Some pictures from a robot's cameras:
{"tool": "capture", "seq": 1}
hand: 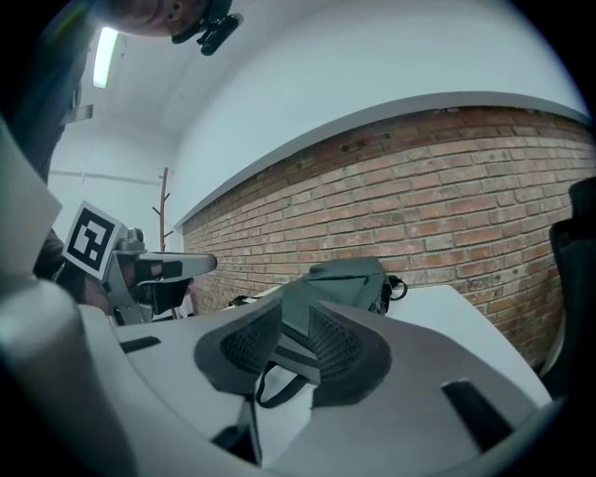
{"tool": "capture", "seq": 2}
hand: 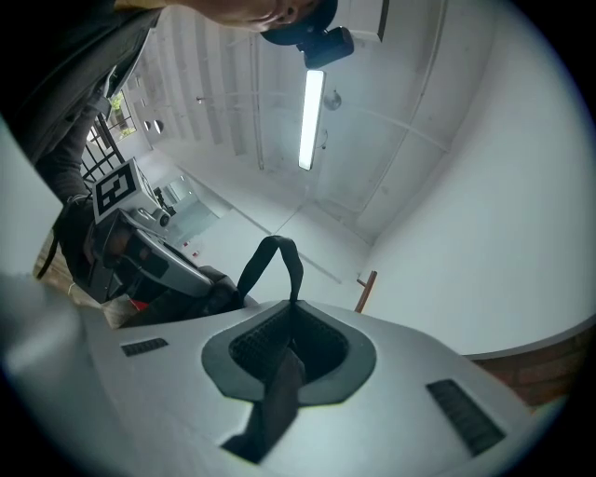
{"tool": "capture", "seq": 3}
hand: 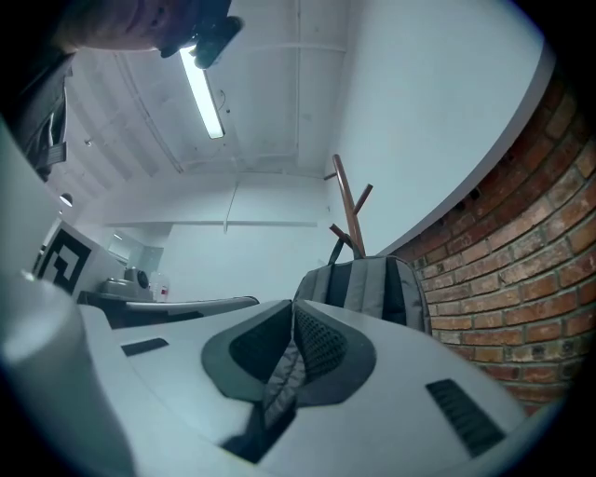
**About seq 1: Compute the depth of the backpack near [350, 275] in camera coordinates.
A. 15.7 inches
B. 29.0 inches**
A.

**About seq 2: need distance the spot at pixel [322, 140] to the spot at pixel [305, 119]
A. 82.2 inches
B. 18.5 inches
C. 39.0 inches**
B.

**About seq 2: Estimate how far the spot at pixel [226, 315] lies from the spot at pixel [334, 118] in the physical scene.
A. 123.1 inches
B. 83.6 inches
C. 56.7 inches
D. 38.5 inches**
B.

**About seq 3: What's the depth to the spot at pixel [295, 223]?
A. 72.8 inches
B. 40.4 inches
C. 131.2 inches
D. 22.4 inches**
A.

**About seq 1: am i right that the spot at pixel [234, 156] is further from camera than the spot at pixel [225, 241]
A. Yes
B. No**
B.

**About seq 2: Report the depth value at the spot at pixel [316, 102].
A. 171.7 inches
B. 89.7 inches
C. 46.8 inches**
C.

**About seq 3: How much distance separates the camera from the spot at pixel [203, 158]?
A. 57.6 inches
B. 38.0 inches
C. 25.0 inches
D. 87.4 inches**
D.

